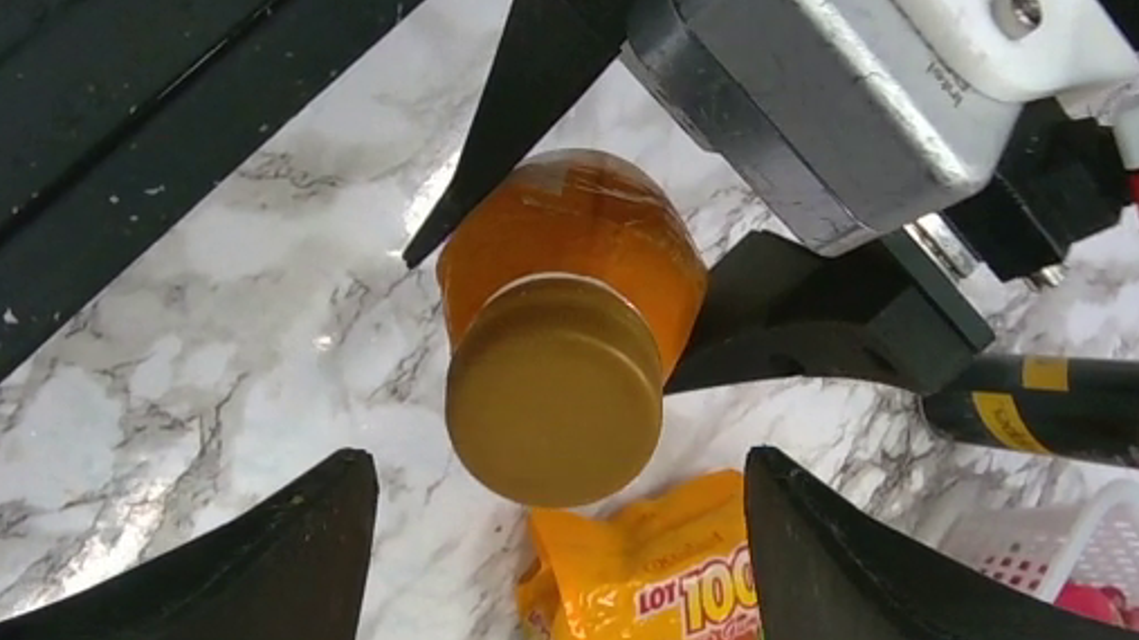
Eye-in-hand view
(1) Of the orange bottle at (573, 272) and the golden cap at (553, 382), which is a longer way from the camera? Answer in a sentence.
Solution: From the camera's viewpoint, the farther of the orange bottle at (573, 272) and the golden cap at (553, 382) is the orange bottle.
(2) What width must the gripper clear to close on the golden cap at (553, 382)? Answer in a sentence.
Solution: The real width of the golden cap at (553, 382) is roughly 38 mm.
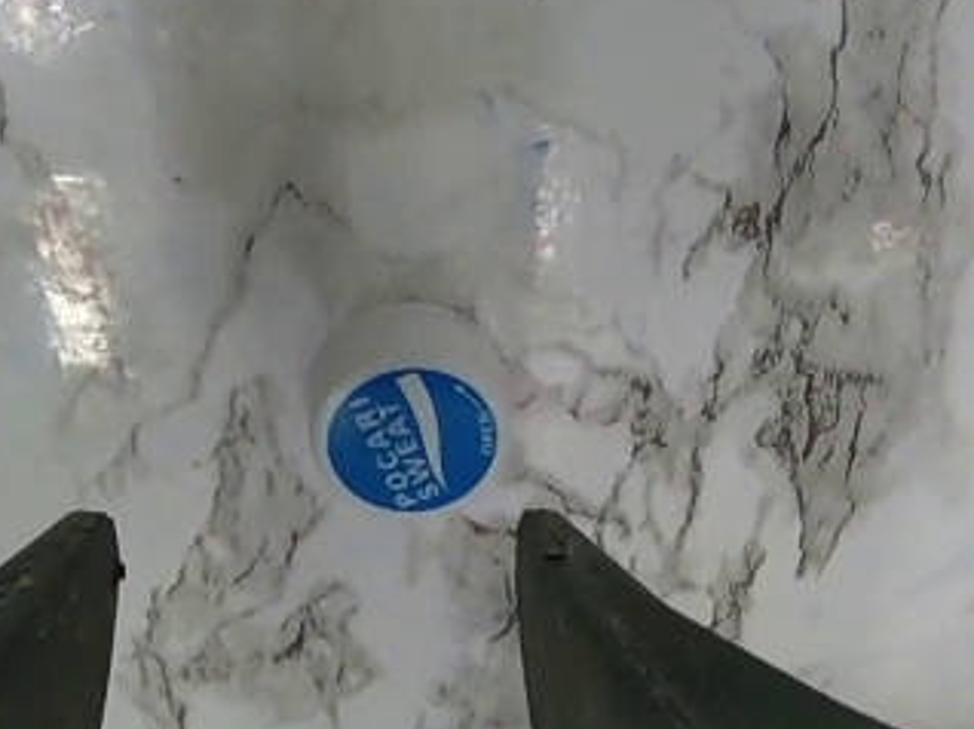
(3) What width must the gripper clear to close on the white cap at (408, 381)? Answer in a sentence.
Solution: The real width of the white cap at (408, 381) is roughly 28 mm.
